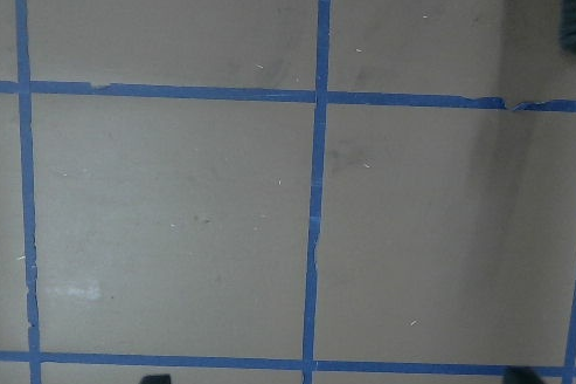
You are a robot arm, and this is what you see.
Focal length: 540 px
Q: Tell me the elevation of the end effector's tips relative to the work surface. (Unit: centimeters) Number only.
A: 30.5
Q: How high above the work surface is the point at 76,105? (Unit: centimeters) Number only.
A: 0.0
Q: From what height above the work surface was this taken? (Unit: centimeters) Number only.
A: 45.2
